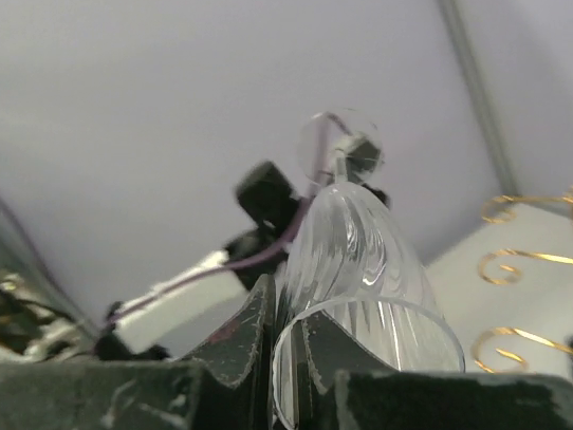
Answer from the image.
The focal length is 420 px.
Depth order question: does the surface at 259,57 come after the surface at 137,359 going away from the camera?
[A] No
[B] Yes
B
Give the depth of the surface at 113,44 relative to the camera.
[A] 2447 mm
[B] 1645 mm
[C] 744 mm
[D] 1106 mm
C
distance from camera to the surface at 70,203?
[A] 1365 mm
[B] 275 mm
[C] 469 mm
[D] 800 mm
D
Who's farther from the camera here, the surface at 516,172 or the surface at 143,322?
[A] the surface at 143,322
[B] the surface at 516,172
B
